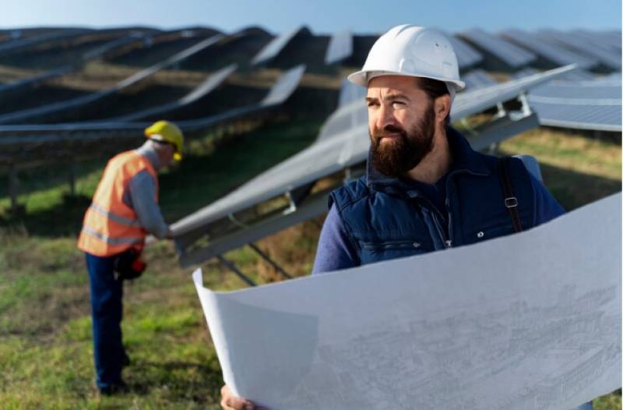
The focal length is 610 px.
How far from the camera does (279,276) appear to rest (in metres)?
6.05

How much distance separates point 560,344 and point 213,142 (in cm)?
1463

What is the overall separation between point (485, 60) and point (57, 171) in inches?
691

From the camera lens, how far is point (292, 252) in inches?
271

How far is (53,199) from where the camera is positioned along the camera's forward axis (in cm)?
1070

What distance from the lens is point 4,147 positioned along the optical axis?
33.1ft

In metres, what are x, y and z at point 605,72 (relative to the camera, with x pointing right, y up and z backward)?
(10.09, 4.56, -20.77)

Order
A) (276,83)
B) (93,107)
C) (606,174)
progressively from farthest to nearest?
(276,83) → (93,107) → (606,174)

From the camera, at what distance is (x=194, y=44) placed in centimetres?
3303

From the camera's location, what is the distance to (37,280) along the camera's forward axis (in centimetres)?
661

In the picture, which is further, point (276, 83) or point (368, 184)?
point (276, 83)

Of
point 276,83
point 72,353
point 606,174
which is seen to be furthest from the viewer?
point 276,83

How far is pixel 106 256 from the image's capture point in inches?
157

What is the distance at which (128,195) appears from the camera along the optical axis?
4047mm

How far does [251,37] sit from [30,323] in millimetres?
31124

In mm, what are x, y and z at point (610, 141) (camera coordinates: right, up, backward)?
(5164, 1097, -10461)

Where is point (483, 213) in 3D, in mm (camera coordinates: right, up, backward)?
(467, -24, -1637)

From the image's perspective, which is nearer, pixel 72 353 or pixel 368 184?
pixel 368 184

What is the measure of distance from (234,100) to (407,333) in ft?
71.7

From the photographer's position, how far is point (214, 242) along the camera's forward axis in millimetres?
4066

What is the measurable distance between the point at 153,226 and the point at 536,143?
903cm

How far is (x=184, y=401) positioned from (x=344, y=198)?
2.67 m

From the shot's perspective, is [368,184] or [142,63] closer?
[368,184]
